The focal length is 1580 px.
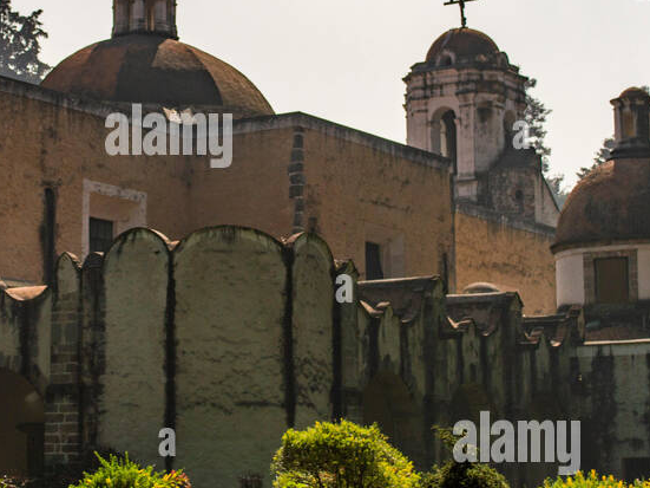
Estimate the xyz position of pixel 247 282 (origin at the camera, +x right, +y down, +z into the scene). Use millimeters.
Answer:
(-1134, 568, 23032)

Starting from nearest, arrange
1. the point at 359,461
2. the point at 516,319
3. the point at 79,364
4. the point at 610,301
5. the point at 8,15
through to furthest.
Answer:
1. the point at 359,461
2. the point at 79,364
3. the point at 516,319
4. the point at 610,301
5. the point at 8,15

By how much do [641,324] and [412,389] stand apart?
434 inches

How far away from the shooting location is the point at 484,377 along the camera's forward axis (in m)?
29.3

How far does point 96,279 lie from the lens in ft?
77.0

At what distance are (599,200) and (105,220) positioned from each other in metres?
12.3

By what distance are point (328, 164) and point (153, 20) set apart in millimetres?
7183

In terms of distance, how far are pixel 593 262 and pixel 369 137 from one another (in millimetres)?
6256

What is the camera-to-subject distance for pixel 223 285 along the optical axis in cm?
2298

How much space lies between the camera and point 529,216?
154ft

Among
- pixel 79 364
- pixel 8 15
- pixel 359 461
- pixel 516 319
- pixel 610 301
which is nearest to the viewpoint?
pixel 359 461

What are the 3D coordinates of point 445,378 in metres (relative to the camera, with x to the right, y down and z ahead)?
(2.06, 2.32, 27.73)

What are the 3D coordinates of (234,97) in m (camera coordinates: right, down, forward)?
(-2.09, -3.37, 36.29)

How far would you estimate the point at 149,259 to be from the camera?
76.1 ft

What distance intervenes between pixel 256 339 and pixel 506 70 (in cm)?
2601

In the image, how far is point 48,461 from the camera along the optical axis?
2316 centimetres

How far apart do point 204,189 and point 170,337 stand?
10958mm

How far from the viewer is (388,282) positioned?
1135 inches

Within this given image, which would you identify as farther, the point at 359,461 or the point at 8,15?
the point at 8,15

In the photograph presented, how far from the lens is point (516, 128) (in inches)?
1911

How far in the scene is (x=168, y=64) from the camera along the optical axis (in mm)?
35552

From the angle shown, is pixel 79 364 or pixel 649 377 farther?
pixel 649 377

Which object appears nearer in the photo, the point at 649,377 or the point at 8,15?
the point at 649,377
